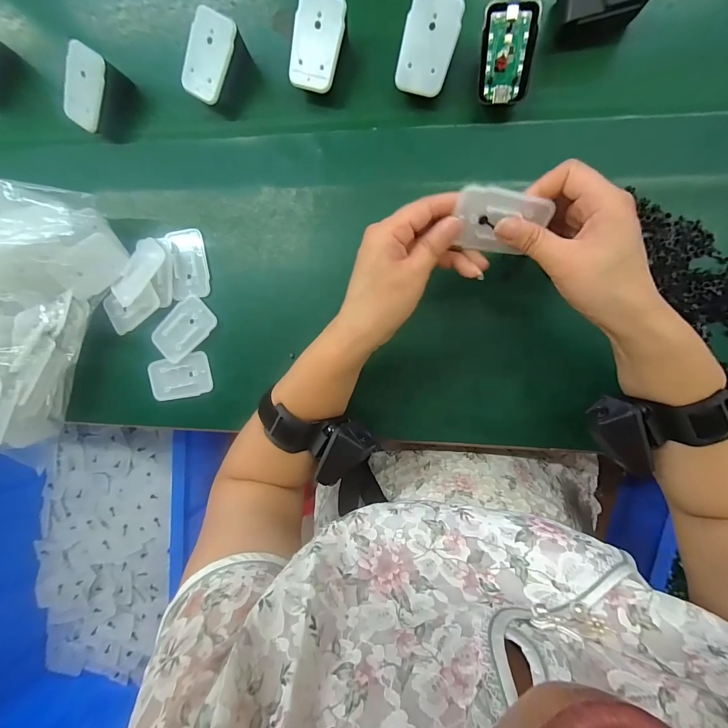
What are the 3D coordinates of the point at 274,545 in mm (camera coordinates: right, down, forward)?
(-72, 146, 286)

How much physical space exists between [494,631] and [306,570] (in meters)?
0.107

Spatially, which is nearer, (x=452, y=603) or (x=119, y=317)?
(x=452, y=603)

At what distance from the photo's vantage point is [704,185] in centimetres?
30.2

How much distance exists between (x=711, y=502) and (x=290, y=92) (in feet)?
1.674

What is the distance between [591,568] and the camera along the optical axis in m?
0.221

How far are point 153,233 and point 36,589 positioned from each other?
0.654 metres

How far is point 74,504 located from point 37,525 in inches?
2.72

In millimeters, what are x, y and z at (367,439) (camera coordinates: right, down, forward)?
(3, 60, 282)

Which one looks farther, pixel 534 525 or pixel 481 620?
pixel 534 525

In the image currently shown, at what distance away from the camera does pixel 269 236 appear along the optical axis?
35.3 cm

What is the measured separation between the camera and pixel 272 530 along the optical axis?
0.948ft

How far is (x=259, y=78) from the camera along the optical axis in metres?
0.353

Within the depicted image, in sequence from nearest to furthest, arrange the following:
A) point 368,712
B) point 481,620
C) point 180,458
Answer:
point 368,712
point 481,620
point 180,458

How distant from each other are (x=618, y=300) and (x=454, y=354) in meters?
0.161

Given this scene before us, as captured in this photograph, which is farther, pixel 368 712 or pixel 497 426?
pixel 497 426

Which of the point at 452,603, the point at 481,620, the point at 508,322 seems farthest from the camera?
the point at 508,322

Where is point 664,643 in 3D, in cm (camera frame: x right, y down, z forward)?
(16.5, 15.3, 19.4)

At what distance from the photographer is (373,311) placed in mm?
238

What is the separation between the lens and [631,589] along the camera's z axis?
0.211 m

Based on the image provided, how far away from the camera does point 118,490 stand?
0.617 meters

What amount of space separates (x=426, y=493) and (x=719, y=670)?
21.4 centimetres

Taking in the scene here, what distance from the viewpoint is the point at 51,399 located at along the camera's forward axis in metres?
0.354
